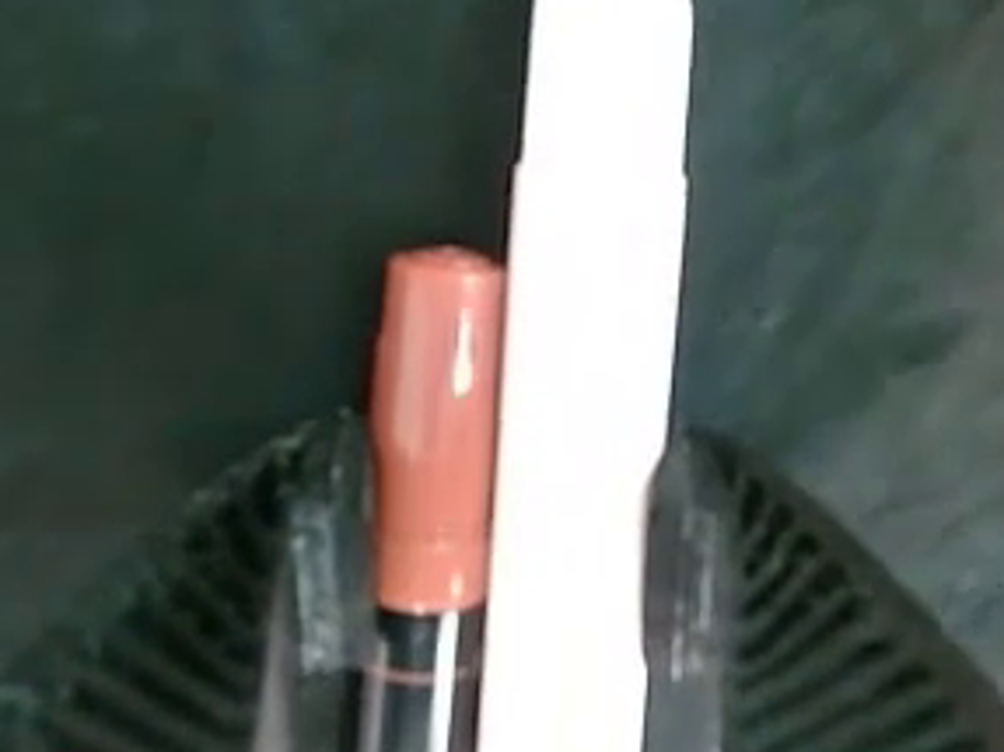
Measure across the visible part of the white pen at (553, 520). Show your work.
True span ≈ 1.2 cm
Edges: (495, 517), (645, 525)
Span in pixels = √((645 − 495)² + (525 − 517)²) = 150 px
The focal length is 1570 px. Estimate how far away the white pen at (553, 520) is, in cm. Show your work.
Depth = focal length × true span / span in pixels = 1570 × 1.2 / 150 = 12.6 cm
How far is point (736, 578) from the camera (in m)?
0.109
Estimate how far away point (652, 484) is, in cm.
12.3
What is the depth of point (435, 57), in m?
0.126
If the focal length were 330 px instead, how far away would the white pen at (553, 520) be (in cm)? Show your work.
Depth = focal length × true span / span in pixels = 330 × 1.2 / 150 = 2.6 cm
